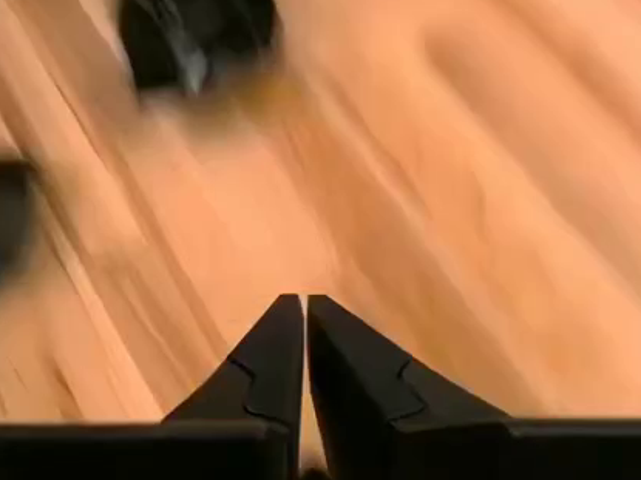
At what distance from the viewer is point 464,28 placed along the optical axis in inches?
10.11

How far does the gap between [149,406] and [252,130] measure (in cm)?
16.0

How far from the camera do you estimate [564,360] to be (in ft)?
0.78

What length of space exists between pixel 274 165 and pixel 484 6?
0.13 metres

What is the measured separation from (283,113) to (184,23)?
7.1 cm

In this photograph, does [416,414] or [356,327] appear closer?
[416,414]

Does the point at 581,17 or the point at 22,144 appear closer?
the point at 581,17

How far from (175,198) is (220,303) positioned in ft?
0.21

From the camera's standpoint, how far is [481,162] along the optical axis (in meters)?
0.25

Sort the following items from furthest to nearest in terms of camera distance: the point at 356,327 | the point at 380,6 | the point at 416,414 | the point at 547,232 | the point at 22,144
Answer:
the point at 22,144 > the point at 380,6 > the point at 547,232 > the point at 356,327 > the point at 416,414

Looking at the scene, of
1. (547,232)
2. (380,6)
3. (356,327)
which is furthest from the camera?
(380,6)

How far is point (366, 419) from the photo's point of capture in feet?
0.21

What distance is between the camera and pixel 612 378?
233mm

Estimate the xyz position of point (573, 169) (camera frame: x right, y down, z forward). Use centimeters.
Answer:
(11.4, -3.3, 24.3)

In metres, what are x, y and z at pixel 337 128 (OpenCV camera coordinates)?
(0.008, -0.058, 0.263)

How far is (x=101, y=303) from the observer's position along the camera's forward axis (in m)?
0.27

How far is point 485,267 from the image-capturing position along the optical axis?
9.64 inches

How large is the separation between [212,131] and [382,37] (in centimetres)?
10.3

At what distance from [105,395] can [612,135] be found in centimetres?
28.5

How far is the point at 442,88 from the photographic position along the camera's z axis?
0.840 ft

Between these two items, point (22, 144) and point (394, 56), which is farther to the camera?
point (22, 144)

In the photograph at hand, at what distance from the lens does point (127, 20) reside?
0.860 ft

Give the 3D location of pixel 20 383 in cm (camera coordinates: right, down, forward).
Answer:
(-17.6, 8.5, 27.7)
